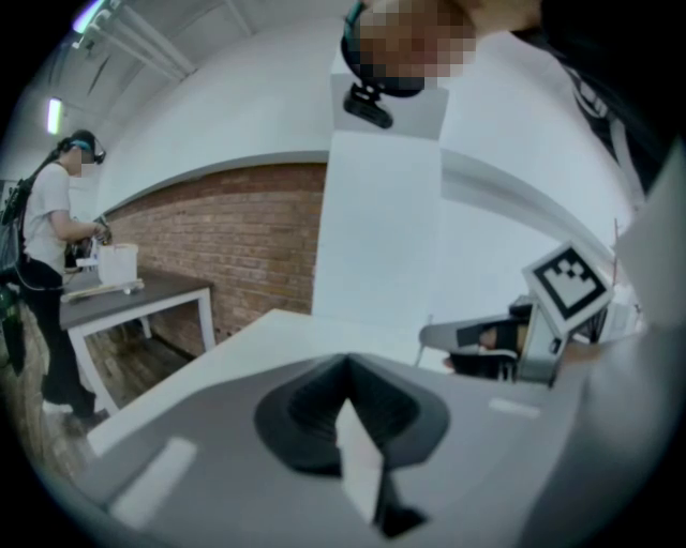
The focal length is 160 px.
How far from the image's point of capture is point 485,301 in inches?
26.17

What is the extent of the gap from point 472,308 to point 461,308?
2.64 inches

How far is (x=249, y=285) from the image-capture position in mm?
787

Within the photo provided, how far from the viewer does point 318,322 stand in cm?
53.0

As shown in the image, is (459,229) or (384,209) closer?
(384,209)

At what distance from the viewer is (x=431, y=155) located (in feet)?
1.528

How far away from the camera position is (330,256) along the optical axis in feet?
1.770

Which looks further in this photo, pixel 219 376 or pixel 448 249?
pixel 448 249

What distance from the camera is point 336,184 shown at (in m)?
0.512

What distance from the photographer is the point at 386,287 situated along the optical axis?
531mm

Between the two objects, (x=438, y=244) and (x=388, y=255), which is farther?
(x=438, y=244)

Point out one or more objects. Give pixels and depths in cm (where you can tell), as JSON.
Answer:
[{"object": "person", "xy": [48, 267]}, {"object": "brick wall", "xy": [236, 246], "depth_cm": 77.5}]

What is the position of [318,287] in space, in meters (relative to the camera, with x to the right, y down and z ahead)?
(-0.086, 0.053, 0.555)

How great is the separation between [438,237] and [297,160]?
2.411ft

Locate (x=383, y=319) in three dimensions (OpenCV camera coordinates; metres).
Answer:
(0.140, 0.167, 0.545)

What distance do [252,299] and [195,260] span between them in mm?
507

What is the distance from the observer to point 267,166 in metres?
0.706

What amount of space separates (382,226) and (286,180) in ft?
1.793
